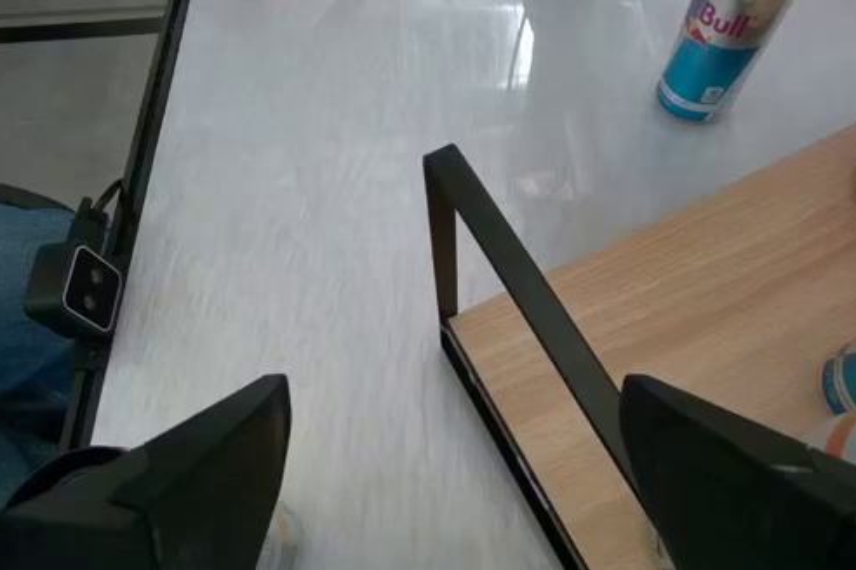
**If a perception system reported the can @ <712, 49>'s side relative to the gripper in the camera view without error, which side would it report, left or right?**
right

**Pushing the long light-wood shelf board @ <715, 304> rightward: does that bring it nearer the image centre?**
no

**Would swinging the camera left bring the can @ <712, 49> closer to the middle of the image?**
no

